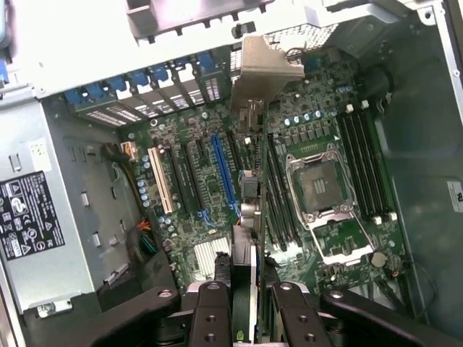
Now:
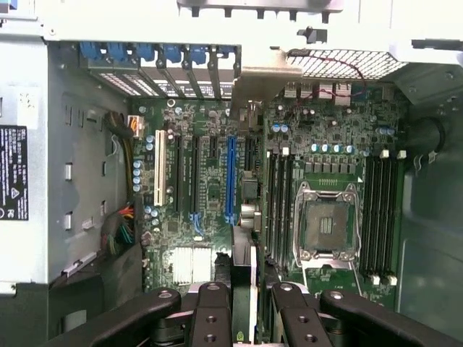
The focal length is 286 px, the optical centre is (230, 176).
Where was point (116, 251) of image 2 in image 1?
[143, 258]
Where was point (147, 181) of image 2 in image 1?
[154, 195]
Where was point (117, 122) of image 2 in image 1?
[113, 150]
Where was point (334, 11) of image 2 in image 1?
[269, 2]
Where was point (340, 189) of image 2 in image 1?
[322, 151]
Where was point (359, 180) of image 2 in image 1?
[336, 138]
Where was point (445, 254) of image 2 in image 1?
[425, 175]
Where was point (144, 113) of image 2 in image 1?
[134, 139]
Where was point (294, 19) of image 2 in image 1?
[236, 19]
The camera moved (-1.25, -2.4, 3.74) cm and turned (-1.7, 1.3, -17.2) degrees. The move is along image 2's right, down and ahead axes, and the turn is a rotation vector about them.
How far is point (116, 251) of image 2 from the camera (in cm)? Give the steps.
Match in image 1: (143, 258)
Lens distortion: small
Without the rotation = (143, 258) rotated by (1.7, -1.3, 17.2) degrees = (117, 219)
Parallax in y = 219 − 251 = -32 px
Pixels from centre = 219 − 176 = 43 px
Depth = (focal length × move down − pixels from centre × move ahead) ÷ parallax = (286 × (-2.4) − 43 × 3.74) ÷ (-32) = (-686.4 − 160.82) ÷ (-32) = -847.22 ÷ (-32) = 26.5 cm
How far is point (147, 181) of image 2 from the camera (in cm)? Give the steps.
Match in image 1: (154, 195)
Lens distortion: small
Without the rotation = (154, 195) rotated by (1.7, -1.3, 17.2) degrees = (146, 162)
Parallax in y = 162 − 181 = -19 px
Pixels from centre = 162 − 176 = -14 px
Depth = (focal length × move down − pixels from centre × move ahead) ÷ parallax = (286 × (-2.4) − (-14) × 3.74) ÷ (-19) = (-686.4 − (-52.36)) ÷ (-19) = -634.04 ÷ (-19) = 33.4 cm
